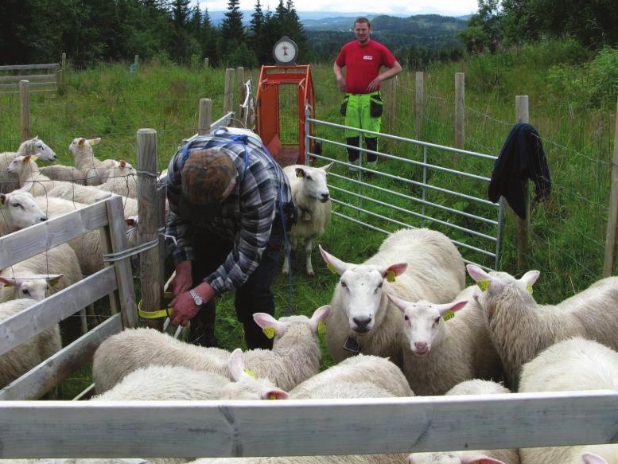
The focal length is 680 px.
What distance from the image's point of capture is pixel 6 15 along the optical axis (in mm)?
33935

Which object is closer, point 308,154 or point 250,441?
point 250,441

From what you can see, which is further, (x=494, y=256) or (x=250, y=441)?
(x=494, y=256)

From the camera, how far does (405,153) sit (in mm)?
10006

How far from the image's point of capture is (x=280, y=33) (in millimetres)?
57726

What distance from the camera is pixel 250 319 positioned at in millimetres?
4601

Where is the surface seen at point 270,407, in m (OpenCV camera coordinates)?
(-0.09, 0.43, 1.68)

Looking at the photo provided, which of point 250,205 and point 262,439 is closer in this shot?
point 262,439

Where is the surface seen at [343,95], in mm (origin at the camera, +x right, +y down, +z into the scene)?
(849, -3372, 16722)

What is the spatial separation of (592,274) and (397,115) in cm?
740

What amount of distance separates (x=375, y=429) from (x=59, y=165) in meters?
8.12

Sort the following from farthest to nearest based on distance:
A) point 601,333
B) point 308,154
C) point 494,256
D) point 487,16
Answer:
1. point 487,16
2. point 308,154
3. point 494,256
4. point 601,333

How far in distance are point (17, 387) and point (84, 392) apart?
2.15 ft

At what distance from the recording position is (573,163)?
21.9ft

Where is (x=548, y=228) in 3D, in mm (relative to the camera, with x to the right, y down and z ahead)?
(2125, -28, 5940)

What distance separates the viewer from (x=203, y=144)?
14.0 ft

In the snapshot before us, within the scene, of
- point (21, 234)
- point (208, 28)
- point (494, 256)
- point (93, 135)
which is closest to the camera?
point (21, 234)

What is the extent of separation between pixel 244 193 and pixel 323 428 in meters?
2.62

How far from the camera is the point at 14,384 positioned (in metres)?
3.61

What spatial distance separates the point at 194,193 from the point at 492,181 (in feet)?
9.37

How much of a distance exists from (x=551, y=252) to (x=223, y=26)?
207ft

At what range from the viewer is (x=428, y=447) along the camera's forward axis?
1.73 metres

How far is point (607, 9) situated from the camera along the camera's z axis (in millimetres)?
19930
